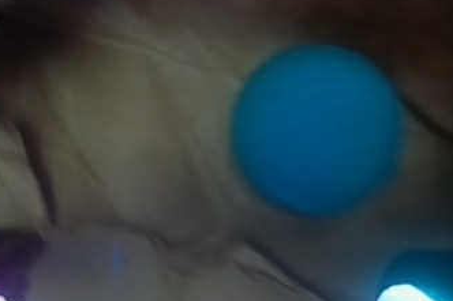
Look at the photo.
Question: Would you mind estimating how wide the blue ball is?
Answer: 4 centimetres

